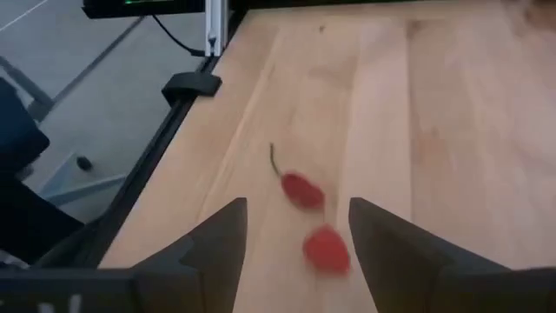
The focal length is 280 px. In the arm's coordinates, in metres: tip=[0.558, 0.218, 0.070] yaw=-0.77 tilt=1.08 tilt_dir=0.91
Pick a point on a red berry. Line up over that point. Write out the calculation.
Red berry: pixel (326, 249)
Where the gripper would land: (318, 267)
Gap right in the image ≈ 0.005 m
Gap up in the image ≈ 0.008 m
Image right, in the arm's axes = (cos(yaw), sin(yaw)) = (cos(-0.77), sin(-0.77)) = (0.718, -0.696)
Image up, in the arm's axes = (-sin(yaw), cos(yaw)) = (0.696, 0.718)
Move = gap right · image right + gap up · image up = 0.005 · (0.718, -0.696) + 0.008 · (0.696, 0.718) = (0.009, 0.002) m
Goal = tip + move = (0.558, 0.218) + (0.009, 0.002) = (0.567, 0.220) m
Distance to move = √(0.009² + 0.002²) = 0.009 m
Lined up to begin with (within 0.02 m)? 0.009 < 0.02, so yes
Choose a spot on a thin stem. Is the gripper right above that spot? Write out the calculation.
Thin stem: pixel (272, 158)
Where the gripper would land: (318, 267)
Gap right in the image ≈ -0.028 m
Gap up in the image ≈ 0.085 m
Image right, in the arm's axes = (cos(yaw), sin(yaw)) = (cos(-0.77), sin(-0.77)) = (0.718, -0.696)
Image up, in the arm's axes = (-sin(yaw), cos(yaw)) = (0.696, 0.718)
Move = gap right · image right + gap up · image up = -0.028 · (0.718, -0.696) + 0.085 · (0.696, 0.718) = (0.039, 0.081) m
Goal = tip + move = (0.558, 0.218) + (0.039, 0.081) = (0.597, 0.299) m
Distance to move = √(0.039² + 0.081²) = 0.090 m
Lined up (within 0.02 m)? 0.090 ≥ 0.02, so no
